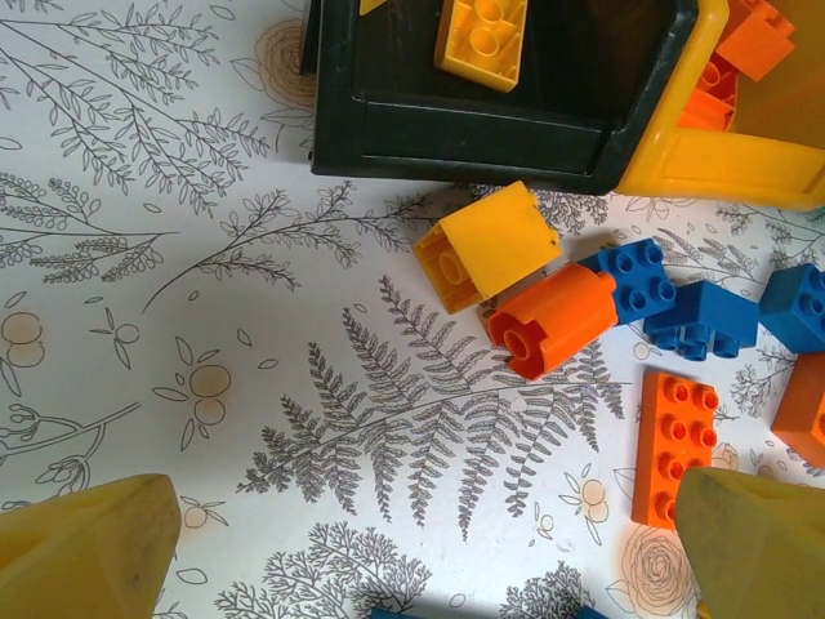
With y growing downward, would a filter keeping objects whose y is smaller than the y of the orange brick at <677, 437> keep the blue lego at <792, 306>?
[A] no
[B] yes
[B]
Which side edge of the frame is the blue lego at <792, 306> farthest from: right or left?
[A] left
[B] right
[A]
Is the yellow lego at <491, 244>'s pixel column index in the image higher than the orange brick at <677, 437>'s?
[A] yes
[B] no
[B]
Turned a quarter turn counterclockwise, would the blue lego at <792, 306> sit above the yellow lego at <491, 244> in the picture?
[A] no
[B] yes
[B]
